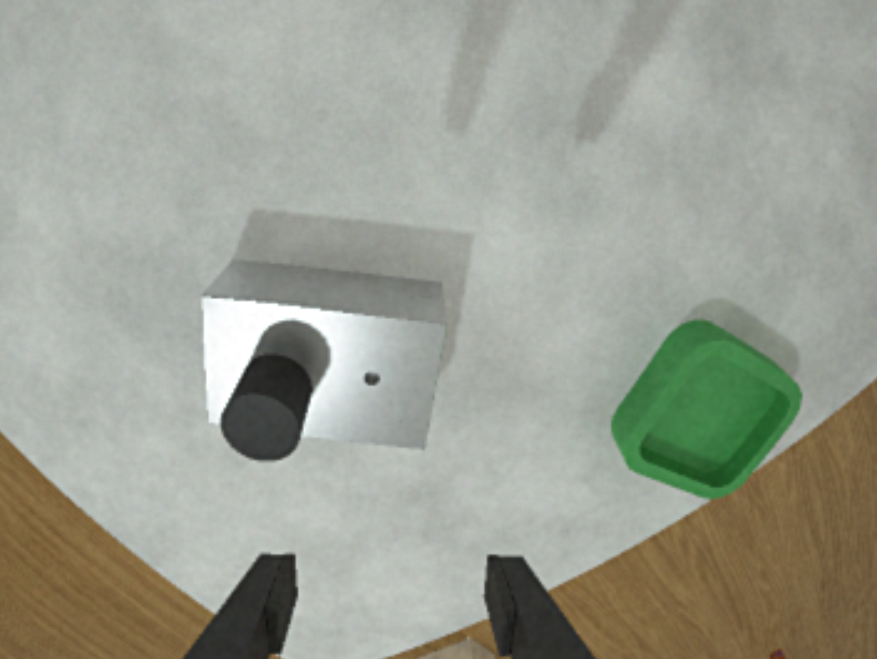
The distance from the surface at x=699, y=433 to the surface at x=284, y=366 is 20.3 centimetres.
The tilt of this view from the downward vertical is 26°.
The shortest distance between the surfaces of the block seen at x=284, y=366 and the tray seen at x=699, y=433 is 9.3 centimetres.
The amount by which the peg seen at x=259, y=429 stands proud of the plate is 2.7 centimetres.
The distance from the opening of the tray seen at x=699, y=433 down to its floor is 1.3 centimetres.
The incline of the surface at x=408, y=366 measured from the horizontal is 0°.
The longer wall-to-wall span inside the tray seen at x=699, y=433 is 7.1 centimetres.
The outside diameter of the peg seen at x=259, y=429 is 2.7 centimetres.
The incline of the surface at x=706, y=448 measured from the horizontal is 0°.
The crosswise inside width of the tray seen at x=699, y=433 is 6.1 centimetres.
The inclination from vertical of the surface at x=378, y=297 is 0°.
